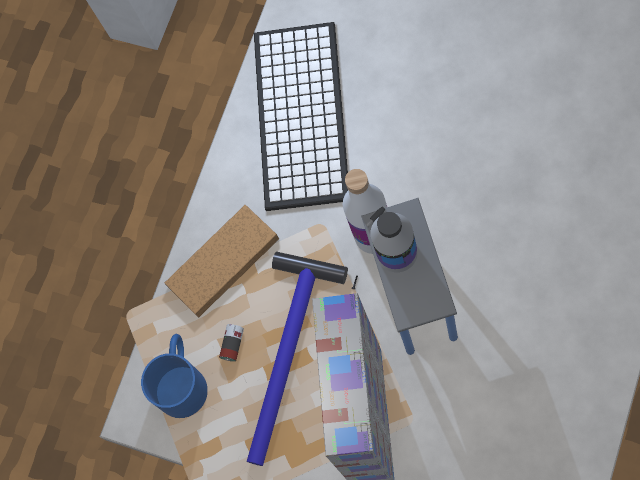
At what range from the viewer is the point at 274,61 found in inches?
79.39

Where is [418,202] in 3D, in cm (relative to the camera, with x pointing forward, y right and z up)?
(172.9, 13.3, 5.1)

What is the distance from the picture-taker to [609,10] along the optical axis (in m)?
1.980

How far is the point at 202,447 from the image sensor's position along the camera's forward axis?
1.854m

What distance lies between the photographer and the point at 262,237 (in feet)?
6.292

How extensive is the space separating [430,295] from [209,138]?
1.375 meters

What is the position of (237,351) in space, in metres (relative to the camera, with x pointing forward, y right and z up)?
(1.876, -0.121, -0.163)

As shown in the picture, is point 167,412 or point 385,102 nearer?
point 167,412

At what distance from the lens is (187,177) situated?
2.941 meters

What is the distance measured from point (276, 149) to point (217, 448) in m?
0.462

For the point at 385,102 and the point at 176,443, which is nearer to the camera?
the point at 176,443

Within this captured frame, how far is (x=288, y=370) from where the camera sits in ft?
6.085

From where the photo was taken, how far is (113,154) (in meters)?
2.987

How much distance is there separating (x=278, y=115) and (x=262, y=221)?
0.177 metres

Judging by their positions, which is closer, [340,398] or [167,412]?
[340,398]

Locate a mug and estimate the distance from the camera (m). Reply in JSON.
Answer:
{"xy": [174, 382], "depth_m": 1.887}

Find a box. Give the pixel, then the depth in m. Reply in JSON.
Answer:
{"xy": [221, 260], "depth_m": 1.915}

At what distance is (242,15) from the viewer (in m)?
3.054

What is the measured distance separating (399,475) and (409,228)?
389 millimetres
